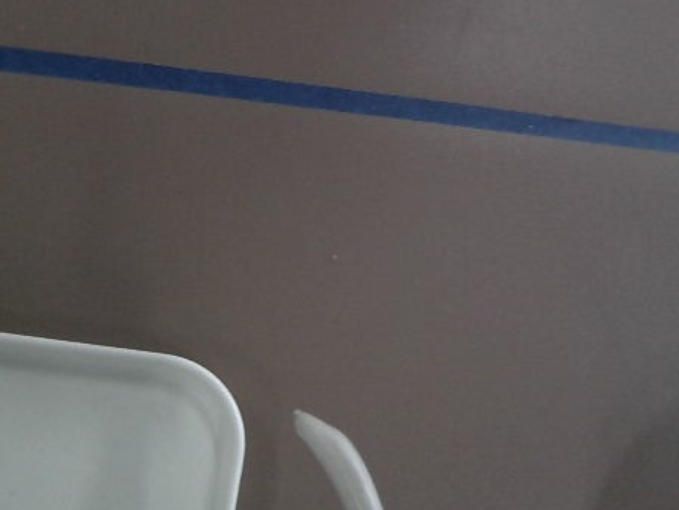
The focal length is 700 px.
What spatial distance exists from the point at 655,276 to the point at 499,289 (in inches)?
2.92

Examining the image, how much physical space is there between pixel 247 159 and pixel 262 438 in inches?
4.33

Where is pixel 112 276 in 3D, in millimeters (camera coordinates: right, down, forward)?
(-86, 8, 267)

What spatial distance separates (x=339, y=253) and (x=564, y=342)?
0.104 m

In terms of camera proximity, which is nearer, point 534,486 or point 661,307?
point 534,486

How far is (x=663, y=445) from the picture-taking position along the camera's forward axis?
0.296 metres

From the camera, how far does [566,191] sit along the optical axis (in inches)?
12.14

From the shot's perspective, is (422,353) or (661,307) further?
(661,307)

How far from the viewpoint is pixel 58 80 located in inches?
10.89

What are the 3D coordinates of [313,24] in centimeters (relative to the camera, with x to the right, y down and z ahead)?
(-1.1, -9.6, 30.0)

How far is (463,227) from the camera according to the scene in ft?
0.974

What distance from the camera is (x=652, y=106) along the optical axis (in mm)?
324

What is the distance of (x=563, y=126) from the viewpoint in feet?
1.028

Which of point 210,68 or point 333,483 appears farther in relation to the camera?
point 210,68

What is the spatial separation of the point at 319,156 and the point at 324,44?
0.048 metres

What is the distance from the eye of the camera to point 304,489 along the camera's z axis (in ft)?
0.874

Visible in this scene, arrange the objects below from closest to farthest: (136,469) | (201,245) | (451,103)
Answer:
(136,469) → (201,245) → (451,103)

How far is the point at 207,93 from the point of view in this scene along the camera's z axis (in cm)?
28.7

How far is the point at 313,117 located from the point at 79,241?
0.343 ft

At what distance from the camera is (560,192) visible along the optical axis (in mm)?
308

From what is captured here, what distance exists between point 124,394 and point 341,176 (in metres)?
0.120

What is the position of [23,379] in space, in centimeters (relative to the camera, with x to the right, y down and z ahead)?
(-11.3, 4.5, 25.2)

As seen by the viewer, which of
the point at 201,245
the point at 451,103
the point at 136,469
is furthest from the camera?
the point at 451,103
